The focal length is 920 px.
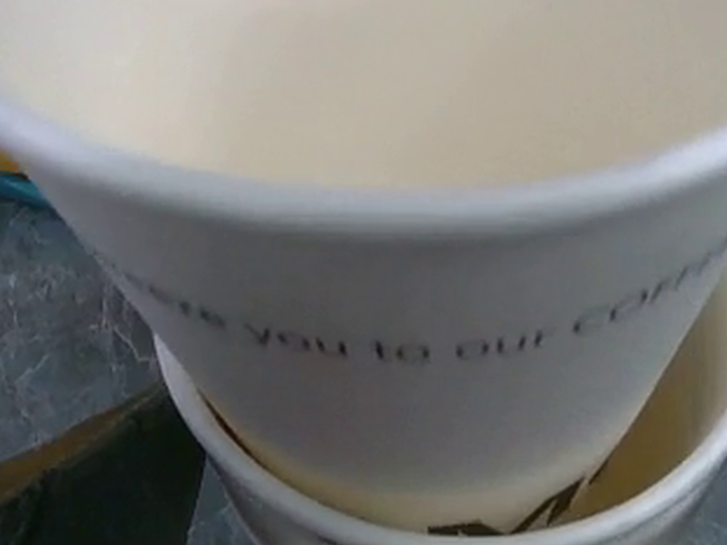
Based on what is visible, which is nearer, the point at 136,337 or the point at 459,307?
the point at 459,307

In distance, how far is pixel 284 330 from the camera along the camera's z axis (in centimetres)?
6.9

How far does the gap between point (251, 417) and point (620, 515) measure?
0.140 ft

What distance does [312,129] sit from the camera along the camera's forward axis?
0.14 metres

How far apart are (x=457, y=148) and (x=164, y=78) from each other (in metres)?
0.04

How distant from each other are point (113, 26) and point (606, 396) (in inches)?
2.76

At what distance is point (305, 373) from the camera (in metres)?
0.07

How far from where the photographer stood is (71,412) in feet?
0.96

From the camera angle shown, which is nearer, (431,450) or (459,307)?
(459,307)

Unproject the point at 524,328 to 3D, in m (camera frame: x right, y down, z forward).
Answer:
(0.012, 0.004, 0.066)

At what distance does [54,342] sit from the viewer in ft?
1.02

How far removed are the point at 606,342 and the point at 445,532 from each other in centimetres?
4.3

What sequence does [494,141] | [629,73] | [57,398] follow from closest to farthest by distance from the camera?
[629,73] → [494,141] → [57,398]

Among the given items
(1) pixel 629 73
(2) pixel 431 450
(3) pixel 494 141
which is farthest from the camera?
(3) pixel 494 141

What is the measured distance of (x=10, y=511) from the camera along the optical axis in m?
0.10

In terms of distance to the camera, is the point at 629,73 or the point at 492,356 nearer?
the point at 492,356

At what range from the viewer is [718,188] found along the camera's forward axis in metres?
0.06

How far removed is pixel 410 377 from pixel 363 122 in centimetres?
7.5

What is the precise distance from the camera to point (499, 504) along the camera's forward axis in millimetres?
102

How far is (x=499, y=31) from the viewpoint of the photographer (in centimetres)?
13.0

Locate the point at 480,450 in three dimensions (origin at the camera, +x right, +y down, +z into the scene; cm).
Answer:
(1.1, 1.7, 8.7)

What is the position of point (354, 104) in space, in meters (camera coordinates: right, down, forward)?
(-0.001, -0.025, 0.139)
